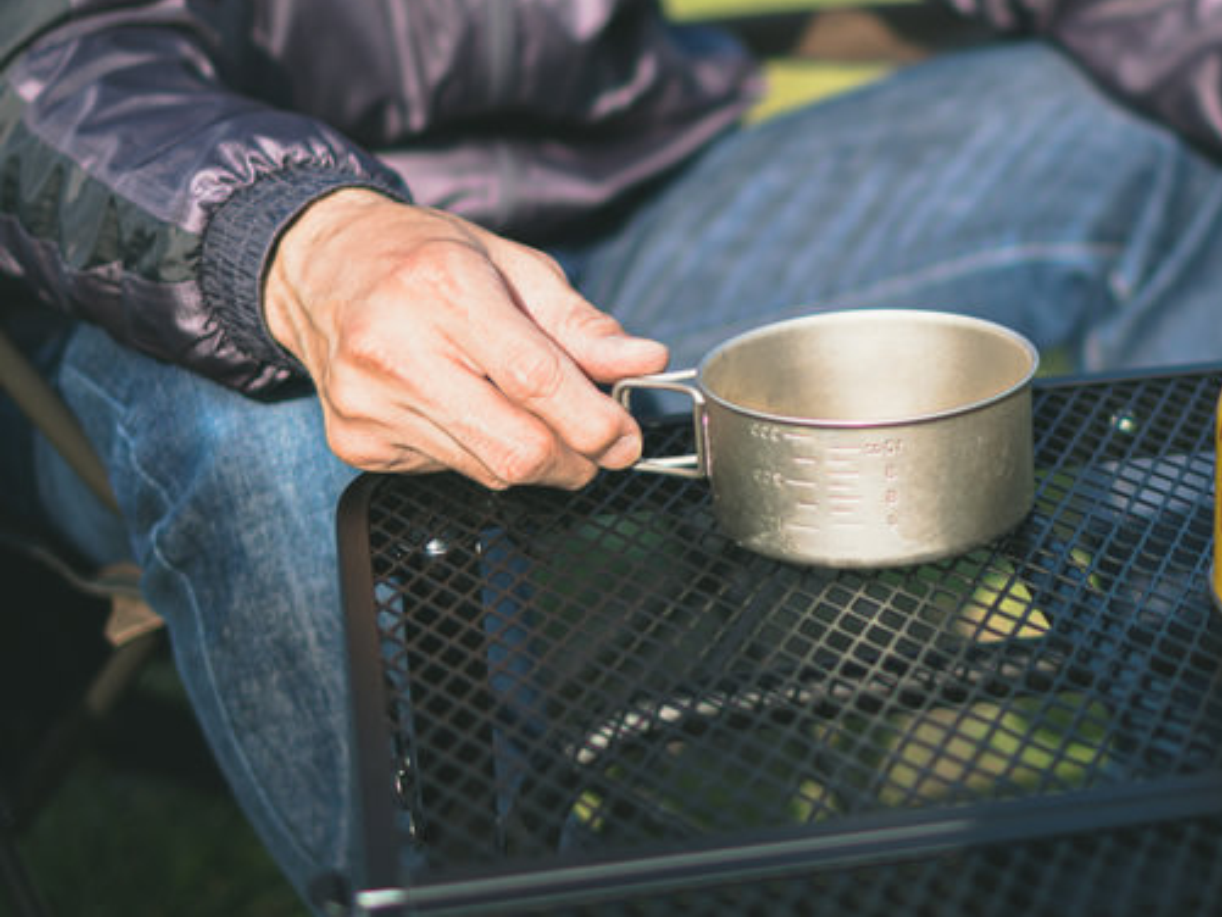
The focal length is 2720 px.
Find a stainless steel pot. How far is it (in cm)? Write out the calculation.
Pixel: (859, 437)
Endpoints: (625, 403), (1025, 432)
Span in pixels = √((1025 − 625)² + (432 − 403)²) = 401 px
Physical span ≈ 13.6 cm
Distance = focal length × physical span ÷ span in pixels = 2720 × 13.6 ÷ 401 = 92.2 cm
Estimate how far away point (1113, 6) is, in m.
1.427
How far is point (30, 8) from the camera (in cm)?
115.1
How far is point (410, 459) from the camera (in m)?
0.999
